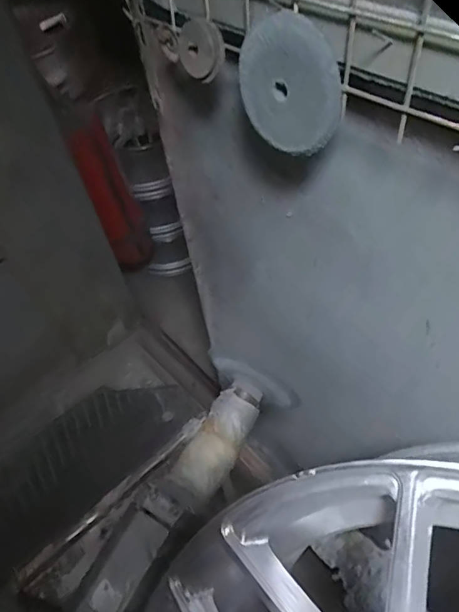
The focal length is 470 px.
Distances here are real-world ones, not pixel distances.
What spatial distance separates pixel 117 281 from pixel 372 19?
57.55 inches

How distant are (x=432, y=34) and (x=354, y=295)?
35.1 cm

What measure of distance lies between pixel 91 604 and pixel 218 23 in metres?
0.576

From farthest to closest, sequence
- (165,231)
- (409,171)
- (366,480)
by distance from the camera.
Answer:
(165,231) → (409,171) → (366,480)

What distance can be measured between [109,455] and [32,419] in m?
0.251

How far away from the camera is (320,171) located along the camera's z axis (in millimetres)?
512

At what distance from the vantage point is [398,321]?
0.572m

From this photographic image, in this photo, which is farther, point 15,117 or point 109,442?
point 109,442

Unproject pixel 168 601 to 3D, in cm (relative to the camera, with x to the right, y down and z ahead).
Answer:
(-5.0, 24.4, 38.8)

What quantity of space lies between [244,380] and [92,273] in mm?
1116

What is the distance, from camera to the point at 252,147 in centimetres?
57.1

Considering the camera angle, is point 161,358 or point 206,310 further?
point 161,358

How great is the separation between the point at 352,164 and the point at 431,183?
82mm

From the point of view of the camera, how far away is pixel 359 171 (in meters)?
0.475

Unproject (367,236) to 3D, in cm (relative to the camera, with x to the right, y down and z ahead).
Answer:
(15.7, -8.0, 53.4)

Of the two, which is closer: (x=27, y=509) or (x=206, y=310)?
(x=206, y=310)

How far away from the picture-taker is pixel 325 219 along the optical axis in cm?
56.5

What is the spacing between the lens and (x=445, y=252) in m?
0.462

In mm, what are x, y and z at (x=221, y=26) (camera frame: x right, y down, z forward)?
(-7, -253, 425)

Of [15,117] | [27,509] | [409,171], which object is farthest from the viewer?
[27,509]

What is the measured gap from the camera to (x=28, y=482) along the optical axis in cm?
139.5

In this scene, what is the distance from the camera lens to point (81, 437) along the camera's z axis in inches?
56.50

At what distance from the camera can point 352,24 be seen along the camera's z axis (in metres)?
0.334
